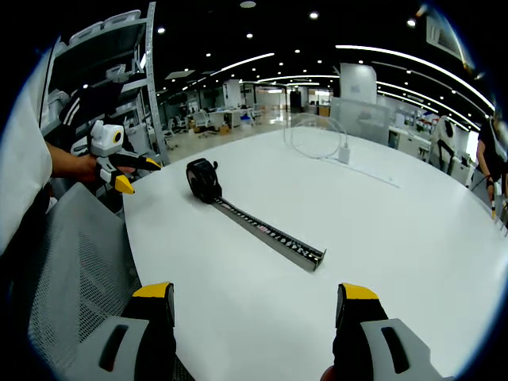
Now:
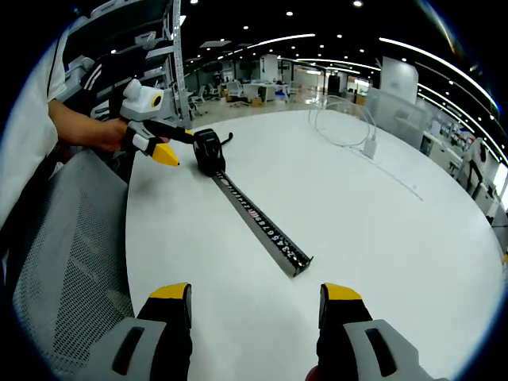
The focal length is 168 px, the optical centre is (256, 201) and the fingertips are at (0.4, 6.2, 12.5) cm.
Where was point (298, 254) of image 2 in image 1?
[312, 251]
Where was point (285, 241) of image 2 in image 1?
[297, 244]
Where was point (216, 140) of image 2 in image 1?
[211, 167]
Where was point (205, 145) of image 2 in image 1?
[202, 174]
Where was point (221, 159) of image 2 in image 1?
[217, 186]
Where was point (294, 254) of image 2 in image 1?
[309, 252]
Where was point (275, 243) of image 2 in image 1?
[290, 248]
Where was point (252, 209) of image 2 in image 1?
[259, 225]
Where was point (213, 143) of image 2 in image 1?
[209, 171]
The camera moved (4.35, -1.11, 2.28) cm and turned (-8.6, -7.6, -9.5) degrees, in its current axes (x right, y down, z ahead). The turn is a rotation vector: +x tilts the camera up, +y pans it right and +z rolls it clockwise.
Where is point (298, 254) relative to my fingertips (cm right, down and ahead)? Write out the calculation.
In image 1: (312, 251)
Lens distortion: small
With the camera's turn undone = (312, 251) rotated by (8.6, 7.6, 9.5) degrees = (328, 237)
Disparity in x = 328 - 298 = 30 px
Pixels from centre = 328 - 256 = 72 px
Depth = (focal length * move right - pixels from centre * move ahead) / disparity = (168 * 4.35 - 72 * 2.28) / 30 = (730.8 - 164.16) / 30 = 566.64 / 30 = 18.9 cm
Right of the camera ~ 5.0 cm
Down from the camera ~ 6.2 cm
Offset = (right, down, depth) - fingertips = (5.0, 6.2, 18.9) - (0.4, 6.2, 12.5) = (4.6, 0.0, 6.4) cm
Between the fingers? no
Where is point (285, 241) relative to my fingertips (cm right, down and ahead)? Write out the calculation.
In image 1: (297, 244)
Lens distortion: small
With the camera's turn undone = (297, 244) rotated by (8.6, 7.6, 9.5) degrees = (314, 227)
Disparity in x = 314 - 285 = 29 px
Pixels from centre = 314 - 256 = 58 px
Depth = (focal length * move right - pixels from centre * move ahead) / disparity = (168 * 4.35 - 58 * 2.28) / 29 = (730.8 - 132.24) / 29 = 598.56 / 29 = 20.6 cm
Right of the camera = (x - centre x) * depth / focal length = (285 - 256) * 20.6 / 168 = 3.6 cm
Down from the camera = (y - centre y) * depth / focal length = (241 - 201) * 20.6 / 168 = 4.9 cm
Offset = (right, down, depth) - fingertips = (3.6, 4.9, 20.6) - (0.4, 6.2, 12.5) = (3.2, -1.3, 8.1) cm
Between the fingers? no
